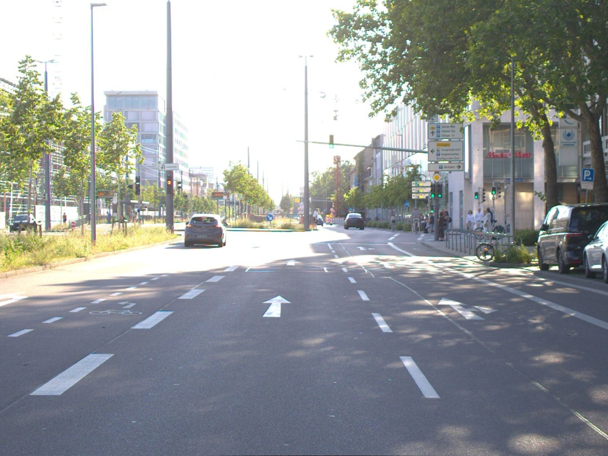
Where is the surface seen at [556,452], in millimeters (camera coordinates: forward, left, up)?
(8231, -1597, -1408)

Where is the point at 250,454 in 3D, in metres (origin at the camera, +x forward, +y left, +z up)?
(8.10, 0.33, -1.40)

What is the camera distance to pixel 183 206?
247ft

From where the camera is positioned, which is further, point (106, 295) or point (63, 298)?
point (106, 295)

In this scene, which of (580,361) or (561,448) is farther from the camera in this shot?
(580,361)

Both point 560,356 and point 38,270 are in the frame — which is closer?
point 560,356

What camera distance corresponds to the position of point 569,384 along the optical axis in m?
11.7

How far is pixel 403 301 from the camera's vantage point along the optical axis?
21.8m

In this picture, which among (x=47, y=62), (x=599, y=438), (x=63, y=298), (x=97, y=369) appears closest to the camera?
(x=599, y=438)

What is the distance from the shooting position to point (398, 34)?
52.6 m

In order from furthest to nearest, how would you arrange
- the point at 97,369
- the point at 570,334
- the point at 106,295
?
the point at 106,295, the point at 570,334, the point at 97,369

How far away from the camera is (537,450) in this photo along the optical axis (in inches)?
333

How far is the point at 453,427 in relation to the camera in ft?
30.5

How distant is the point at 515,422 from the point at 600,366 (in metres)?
3.93

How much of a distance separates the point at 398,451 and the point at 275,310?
1137 cm

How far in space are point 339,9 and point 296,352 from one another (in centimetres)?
3974

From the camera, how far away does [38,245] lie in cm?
3768

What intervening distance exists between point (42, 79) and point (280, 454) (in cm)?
3287

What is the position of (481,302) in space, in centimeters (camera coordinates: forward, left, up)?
(2194, -299, -125)

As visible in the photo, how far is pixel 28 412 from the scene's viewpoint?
961 cm

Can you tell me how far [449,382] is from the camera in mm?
11696

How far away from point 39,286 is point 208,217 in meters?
33.0

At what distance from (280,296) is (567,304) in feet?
16.5
